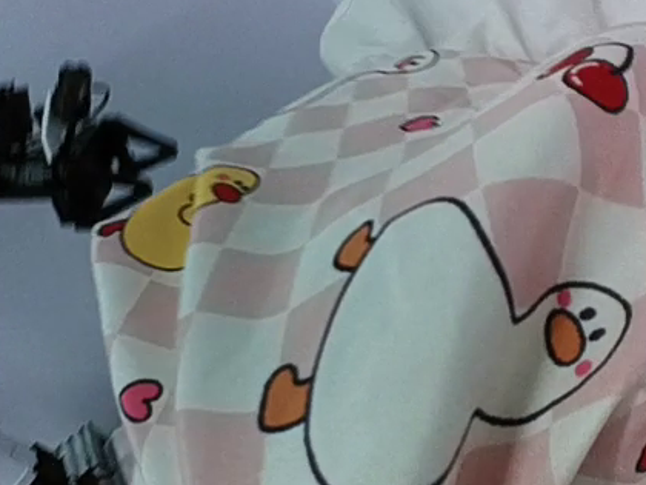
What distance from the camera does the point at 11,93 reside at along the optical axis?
457 mm

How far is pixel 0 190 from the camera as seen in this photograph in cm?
46.2

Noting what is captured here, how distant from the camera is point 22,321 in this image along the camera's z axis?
71.7cm

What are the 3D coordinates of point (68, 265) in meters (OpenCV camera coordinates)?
(-0.380, 0.032, 0.727)

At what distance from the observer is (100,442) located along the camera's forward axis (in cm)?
79.3

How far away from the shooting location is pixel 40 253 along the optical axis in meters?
0.699

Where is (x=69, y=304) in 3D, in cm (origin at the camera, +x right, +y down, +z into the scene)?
(-39.0, 9.3, 74.8)

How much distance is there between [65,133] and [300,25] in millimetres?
477

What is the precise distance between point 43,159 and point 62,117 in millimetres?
58

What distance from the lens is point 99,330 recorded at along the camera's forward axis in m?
0.789

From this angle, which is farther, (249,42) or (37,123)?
(249,42)

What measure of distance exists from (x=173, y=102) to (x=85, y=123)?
0.303 meters

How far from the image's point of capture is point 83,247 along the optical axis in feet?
2.393

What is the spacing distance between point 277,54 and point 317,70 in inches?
3.00

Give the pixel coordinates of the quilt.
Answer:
[454, 361]

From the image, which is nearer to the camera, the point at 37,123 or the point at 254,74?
the point at 37,123

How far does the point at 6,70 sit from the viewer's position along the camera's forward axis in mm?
600
